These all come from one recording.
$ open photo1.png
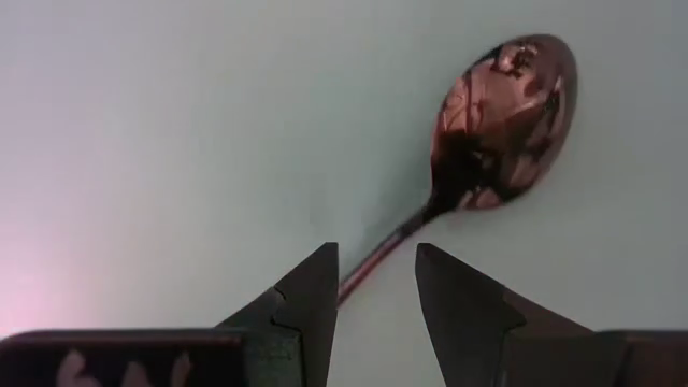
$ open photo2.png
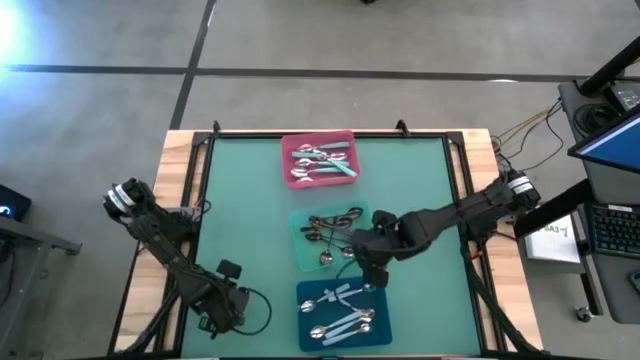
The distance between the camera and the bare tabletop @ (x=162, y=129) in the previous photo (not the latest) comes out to 10.7 cm.
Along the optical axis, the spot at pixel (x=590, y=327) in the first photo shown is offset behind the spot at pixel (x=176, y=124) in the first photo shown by 3.6 cm.
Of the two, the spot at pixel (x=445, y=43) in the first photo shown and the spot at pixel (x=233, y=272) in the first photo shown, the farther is the spot at pixel (x=233, y=272) in the first photo shown.
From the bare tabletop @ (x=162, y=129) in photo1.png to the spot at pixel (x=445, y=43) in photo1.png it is 8.9 cm.
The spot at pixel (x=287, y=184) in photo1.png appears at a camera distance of 11.4 cm.
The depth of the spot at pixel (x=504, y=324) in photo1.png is 6.0 cm.
